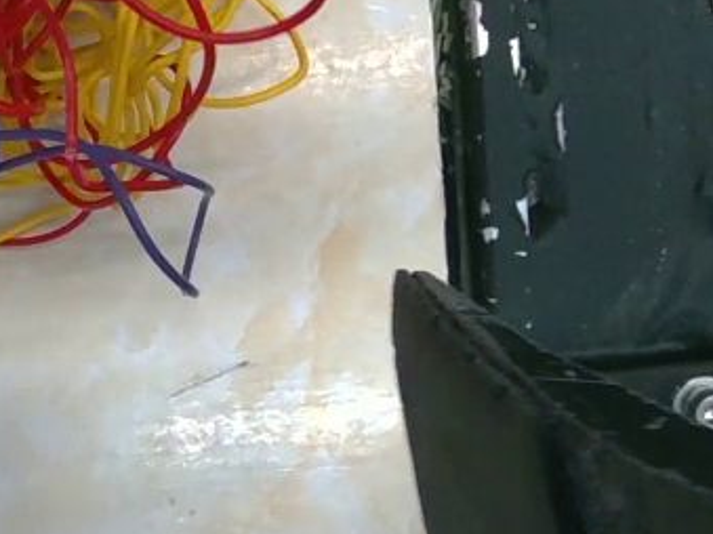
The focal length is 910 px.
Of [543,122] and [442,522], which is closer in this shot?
[442,522]

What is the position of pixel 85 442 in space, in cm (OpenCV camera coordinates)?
(-6.6, 4.3, 21.8)

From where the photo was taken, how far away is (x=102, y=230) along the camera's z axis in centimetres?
20.7

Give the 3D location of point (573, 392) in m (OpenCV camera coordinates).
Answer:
(0.022, 0.013, 0.102)

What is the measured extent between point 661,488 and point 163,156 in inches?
5.99

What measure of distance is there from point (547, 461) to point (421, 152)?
0.436 ft

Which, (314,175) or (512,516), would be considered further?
(314,175)

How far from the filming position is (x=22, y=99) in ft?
0.614

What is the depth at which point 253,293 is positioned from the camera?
218mm

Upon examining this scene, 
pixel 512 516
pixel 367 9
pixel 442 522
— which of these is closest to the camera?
pixel 512 516

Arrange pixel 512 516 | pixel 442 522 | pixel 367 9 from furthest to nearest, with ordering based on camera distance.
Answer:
pixel 367 9 → pixel 442 522 → pixel 512 516

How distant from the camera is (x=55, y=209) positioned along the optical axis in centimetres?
20.4

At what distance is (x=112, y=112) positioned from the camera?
199 mm

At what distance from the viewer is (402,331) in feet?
0.501

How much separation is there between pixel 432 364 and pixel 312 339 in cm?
9.2

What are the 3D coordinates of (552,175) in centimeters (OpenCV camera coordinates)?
(4.4, -2.2, 22.4)

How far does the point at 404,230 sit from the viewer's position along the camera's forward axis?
22.2cm

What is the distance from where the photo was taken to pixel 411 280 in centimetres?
15.2

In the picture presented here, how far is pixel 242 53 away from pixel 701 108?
0.350 feet

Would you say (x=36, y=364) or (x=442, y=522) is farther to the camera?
(x=36, y=364)

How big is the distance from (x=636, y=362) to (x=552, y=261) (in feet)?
0.097

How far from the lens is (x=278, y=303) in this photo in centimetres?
22.0

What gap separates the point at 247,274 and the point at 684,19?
0.381 feet
